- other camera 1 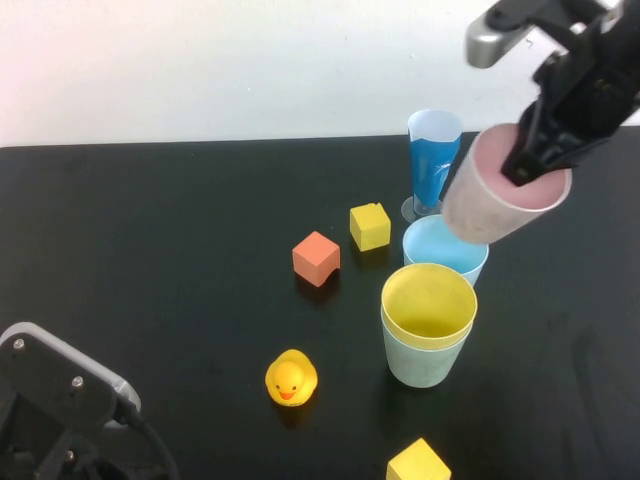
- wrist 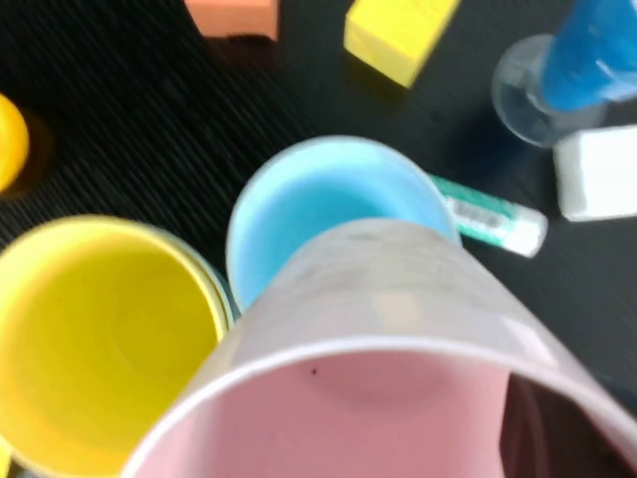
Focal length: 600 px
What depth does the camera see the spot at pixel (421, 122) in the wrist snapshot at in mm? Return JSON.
{"answer_mm": 285}

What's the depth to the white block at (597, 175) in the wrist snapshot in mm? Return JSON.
{"answer_mm": 271}

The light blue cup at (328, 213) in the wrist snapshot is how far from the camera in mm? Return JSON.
{"answer_mm": 265}

